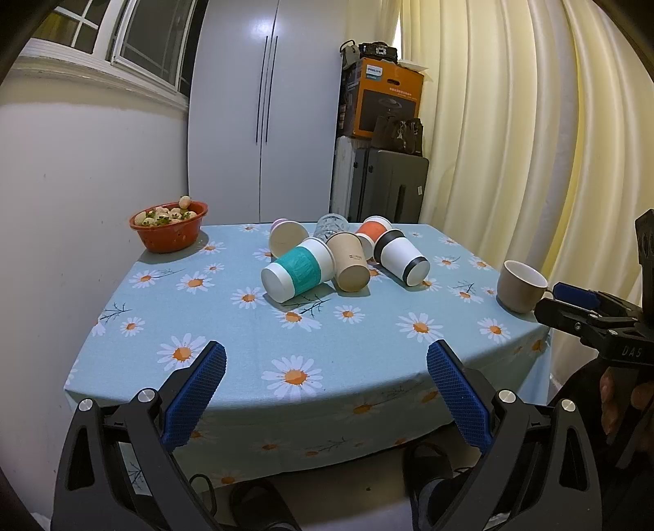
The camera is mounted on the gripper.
If the beige mug at (520, 286) and the brown paper cup at (348, 262) are sorted by x with reverse=False, which ends up last, the brown paper cup at (348, 262) or the beige mug at (520, 286)? Format: JSON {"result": "the beige mug"}
Taking error as where the robot ended minus where it should be, in image x increasing rightward: if it should be at the beige mug at (520, 286) but ended at the pink-banded cup at (287, 238), is the error positive or negative? Format: JSON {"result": "negative"}
